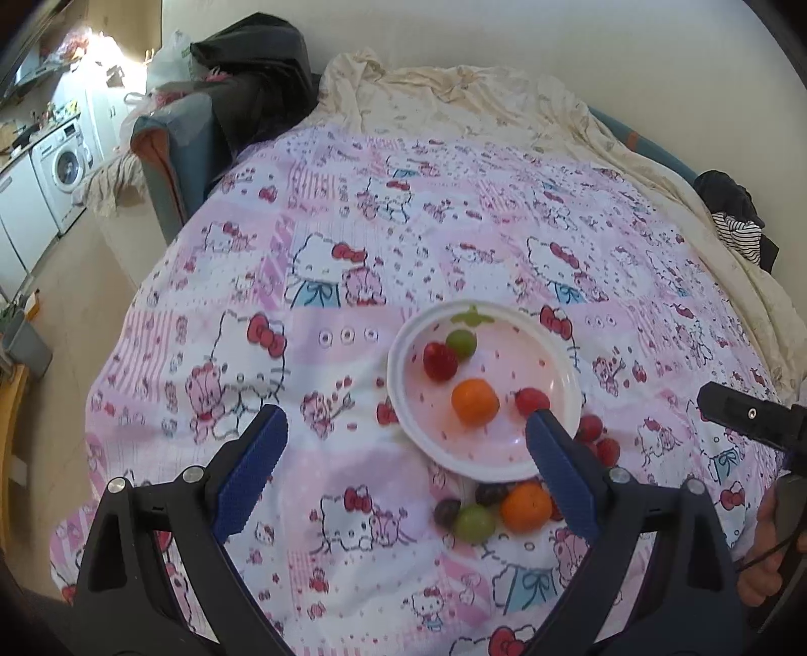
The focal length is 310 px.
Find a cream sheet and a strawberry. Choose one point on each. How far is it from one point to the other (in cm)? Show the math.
Cream sheet: at (454, 96), depth: about 105.5 cm
Strawberry: at (439, 361), depth: about 27.6 cm
Offset across the image: about 101.7 cm
Depth offset = 105.5 - 27.6 = 77.9 cm
Total distance = sqrt(offset across the image^2 + depth offset^2) = sqrt(101.7^2 + 77.9^2) = 128.1 cm
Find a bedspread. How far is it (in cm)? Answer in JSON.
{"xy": [353, 212], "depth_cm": 43.0}
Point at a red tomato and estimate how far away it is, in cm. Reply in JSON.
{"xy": [531, 401], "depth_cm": 27.4}
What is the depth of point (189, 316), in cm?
26.0
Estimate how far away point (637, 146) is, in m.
0.825
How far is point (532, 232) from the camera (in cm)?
46.4
